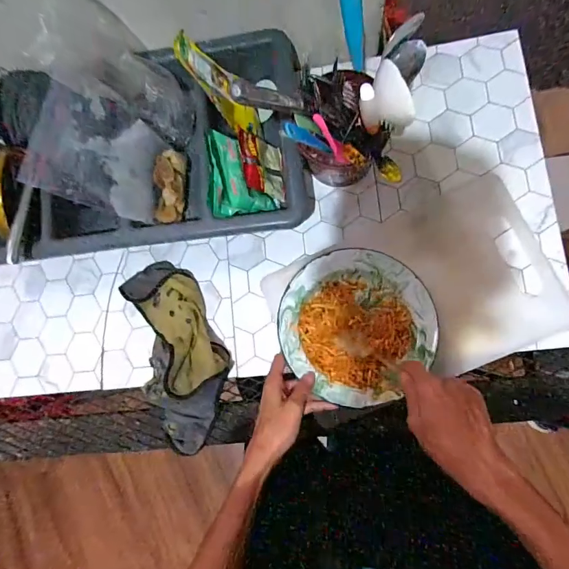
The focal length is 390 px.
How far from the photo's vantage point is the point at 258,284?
620mm

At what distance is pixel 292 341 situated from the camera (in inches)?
20.90

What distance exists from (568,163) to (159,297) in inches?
60.02

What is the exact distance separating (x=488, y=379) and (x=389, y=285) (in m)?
0.20

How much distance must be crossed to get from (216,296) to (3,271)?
0.40m

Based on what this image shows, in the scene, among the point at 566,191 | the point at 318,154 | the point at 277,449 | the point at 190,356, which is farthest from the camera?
the point at 566,191

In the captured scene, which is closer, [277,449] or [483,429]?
[483,429]

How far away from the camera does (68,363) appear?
24.92 inches

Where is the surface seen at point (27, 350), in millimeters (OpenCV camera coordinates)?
(-431, 111, 649)

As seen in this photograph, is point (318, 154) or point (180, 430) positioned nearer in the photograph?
point (318, 154)

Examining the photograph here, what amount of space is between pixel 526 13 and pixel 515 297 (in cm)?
136.4

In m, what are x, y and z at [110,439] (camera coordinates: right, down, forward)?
(-0.277, 0.248, 0.618)

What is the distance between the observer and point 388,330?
541 millimetres

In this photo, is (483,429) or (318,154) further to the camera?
(318,154)

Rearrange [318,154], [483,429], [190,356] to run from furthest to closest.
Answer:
[190,356] > [318,154] > [483,429]

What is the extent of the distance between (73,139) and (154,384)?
1.130ft

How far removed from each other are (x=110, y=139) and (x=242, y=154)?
175mm

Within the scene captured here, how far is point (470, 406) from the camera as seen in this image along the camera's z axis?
15.22 inches

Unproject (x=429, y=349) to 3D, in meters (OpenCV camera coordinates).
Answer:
(0.199, 0.089, 0.529)

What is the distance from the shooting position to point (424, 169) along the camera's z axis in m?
0.60

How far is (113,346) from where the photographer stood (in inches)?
24.94

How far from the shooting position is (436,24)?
1541 mm

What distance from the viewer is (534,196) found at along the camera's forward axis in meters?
0.57
